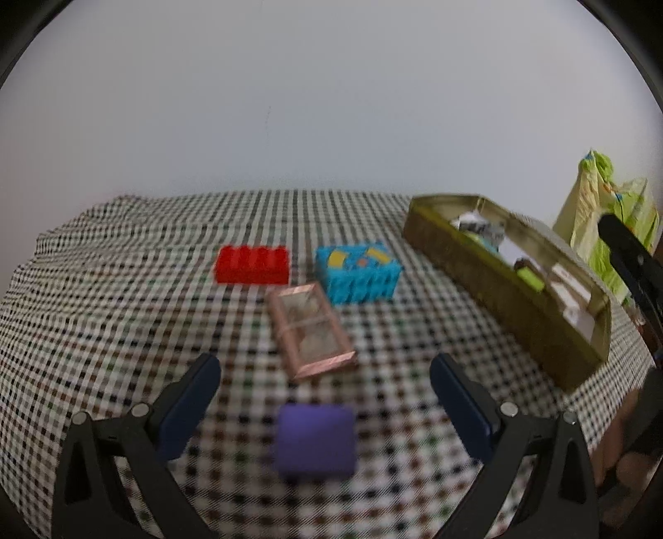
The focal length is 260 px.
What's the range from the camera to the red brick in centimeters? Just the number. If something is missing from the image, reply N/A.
20.0

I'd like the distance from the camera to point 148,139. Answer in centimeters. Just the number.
28.2

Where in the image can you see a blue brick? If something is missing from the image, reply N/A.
357,274

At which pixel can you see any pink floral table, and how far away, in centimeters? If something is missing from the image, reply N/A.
N/A

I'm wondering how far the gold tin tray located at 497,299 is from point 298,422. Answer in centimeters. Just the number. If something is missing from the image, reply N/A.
19.9

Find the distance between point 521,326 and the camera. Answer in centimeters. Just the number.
17.6

